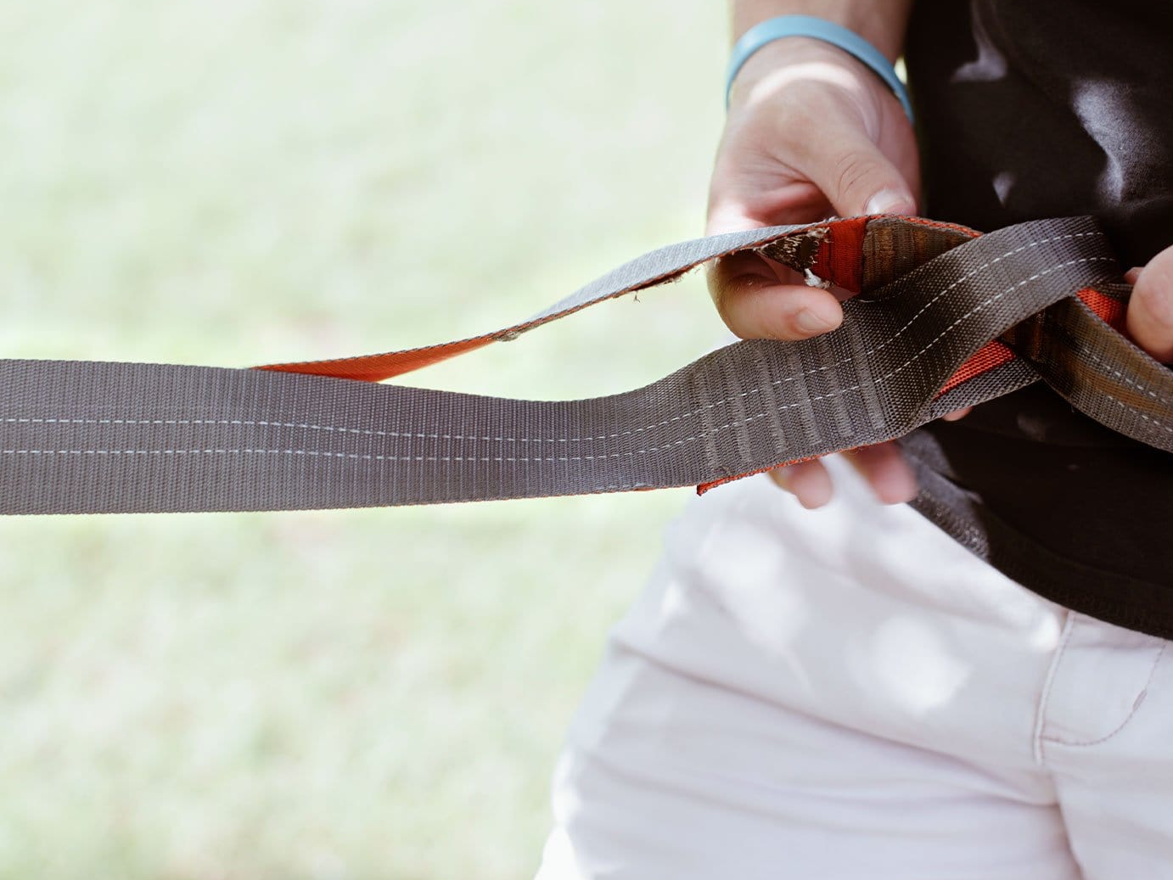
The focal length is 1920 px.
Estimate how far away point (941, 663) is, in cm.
69.3
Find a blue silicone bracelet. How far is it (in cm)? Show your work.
Position in the image: (825, 36)
Endpoints: (742, 35), (894, 66)
Size in pixels = √((894 - 742)² + (66 - 35)²) = 155 px
Real size ≈ 6.0 cm
Depth = focal length · real size / size in pixels = 1920 · 6.0 / 155 = 74.3 cm
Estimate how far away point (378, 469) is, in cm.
61.8
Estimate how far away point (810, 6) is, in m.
0.75
